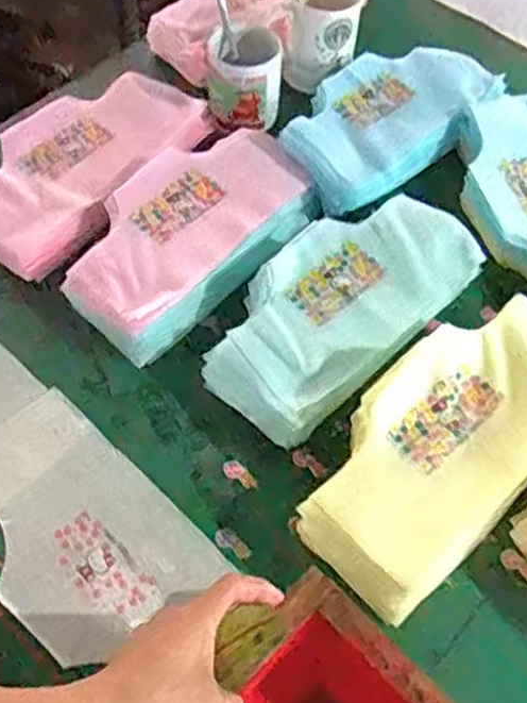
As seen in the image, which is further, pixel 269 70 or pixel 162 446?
pixel 269 70

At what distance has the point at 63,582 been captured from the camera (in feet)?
1.960

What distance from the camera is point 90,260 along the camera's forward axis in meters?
0.724

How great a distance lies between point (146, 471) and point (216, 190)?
0.308m

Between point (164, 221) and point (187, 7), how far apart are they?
351mm

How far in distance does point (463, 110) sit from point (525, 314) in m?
0.306

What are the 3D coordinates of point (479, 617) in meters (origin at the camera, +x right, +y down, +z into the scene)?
(0.177, 0.218, 0.598)

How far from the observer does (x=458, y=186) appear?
2.739 feet

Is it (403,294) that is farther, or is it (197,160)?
(197,160)

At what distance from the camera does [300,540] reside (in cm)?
61.1

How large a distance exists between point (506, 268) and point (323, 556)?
371 mm

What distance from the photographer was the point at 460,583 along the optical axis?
611mm

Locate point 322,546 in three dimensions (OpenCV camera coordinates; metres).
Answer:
(0.048, 0.160, 0.599)

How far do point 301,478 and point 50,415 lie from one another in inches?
9.34

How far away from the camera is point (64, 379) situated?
698 millimetres

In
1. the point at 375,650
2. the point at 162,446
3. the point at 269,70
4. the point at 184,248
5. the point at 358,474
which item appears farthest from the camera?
the point at 269,70

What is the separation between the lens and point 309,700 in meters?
0.543

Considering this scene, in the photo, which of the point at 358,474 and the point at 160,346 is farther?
the point at 160,346

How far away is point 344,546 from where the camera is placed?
0.589 metres

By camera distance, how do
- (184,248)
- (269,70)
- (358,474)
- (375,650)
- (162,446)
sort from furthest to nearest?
(269,70) > (184,248) > (162,446) > (358,474) > (375,650)

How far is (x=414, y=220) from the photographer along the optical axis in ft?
2.487

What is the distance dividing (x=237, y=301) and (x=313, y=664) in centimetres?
35.4

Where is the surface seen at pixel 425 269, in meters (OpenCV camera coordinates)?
(0.160, -0.080, 0.731)
